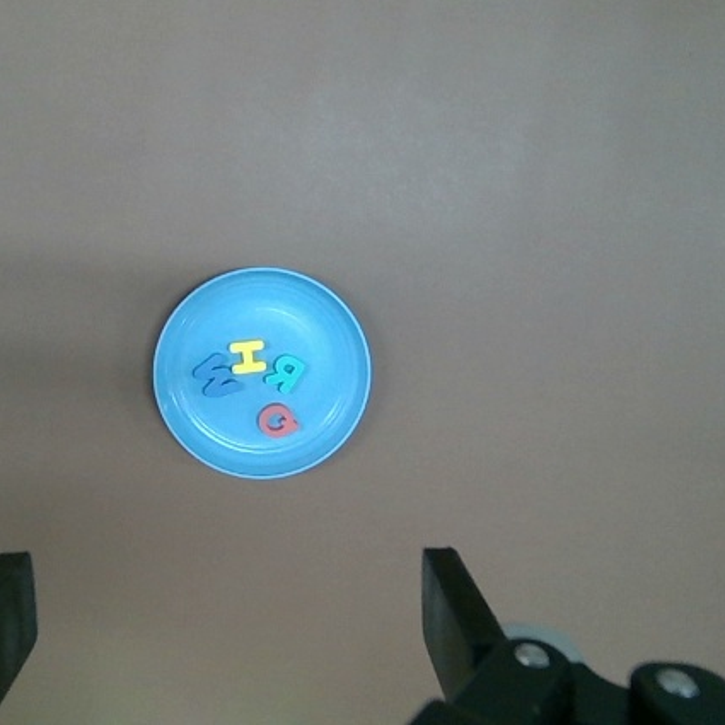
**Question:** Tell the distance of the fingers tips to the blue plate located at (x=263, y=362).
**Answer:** 18 inches

